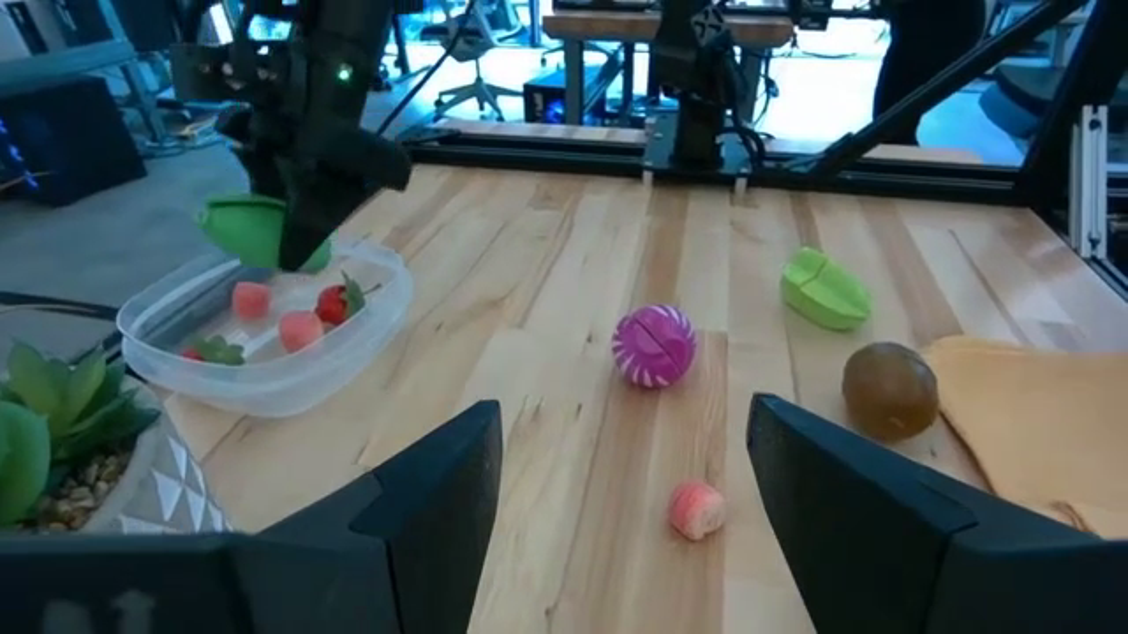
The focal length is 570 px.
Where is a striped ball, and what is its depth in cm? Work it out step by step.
Pixel: (656, 340)
Opposite edges: (612, 346), (695, 346)
Apparent size = 695 - 612 = 83 px
Actual size: about 5.4 cm
Distance from the camera = focal length * actual size / apparent size = 570 * 5.4 / 83 = 37.1 cm
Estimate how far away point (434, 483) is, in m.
0.071
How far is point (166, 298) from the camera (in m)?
0.410
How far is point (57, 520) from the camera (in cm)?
16.5
